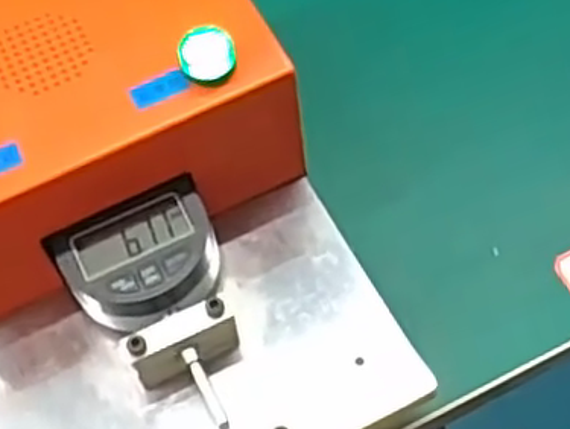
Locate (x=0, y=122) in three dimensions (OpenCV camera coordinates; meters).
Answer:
(-0.097, -0.031, 0.331)

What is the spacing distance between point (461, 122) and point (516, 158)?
3.3 cm

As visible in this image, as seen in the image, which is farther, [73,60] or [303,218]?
[303,218]

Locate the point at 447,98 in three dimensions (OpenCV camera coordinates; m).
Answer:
(0.076, -0.054, 0.448)

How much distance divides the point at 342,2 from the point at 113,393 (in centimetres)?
23.7

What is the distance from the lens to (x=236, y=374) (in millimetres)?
344

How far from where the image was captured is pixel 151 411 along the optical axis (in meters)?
0.34

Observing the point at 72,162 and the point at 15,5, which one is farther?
the point at 15,5

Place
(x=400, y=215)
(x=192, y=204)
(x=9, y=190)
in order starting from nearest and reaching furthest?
(x=9, y=190)
(x=192, y=204)
(x=400, y=215)

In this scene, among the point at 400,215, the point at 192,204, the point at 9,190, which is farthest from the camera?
the point at 400,215

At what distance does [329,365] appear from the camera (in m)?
0.34

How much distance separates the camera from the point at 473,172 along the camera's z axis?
1.385 ft

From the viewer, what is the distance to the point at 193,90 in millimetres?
332

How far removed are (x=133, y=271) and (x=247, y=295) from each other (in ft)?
0.16

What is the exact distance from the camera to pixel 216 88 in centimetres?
33.3

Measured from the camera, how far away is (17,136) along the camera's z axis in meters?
0.33

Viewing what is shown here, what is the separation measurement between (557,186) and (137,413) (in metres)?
0.20

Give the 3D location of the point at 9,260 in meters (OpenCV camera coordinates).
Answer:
(-0.105, 0.018, 0.366)

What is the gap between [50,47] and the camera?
1.139 feet

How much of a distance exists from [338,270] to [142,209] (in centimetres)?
7.8

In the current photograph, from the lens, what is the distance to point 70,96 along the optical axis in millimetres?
335

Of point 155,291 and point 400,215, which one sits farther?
point 400,215

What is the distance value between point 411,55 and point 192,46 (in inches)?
6.49
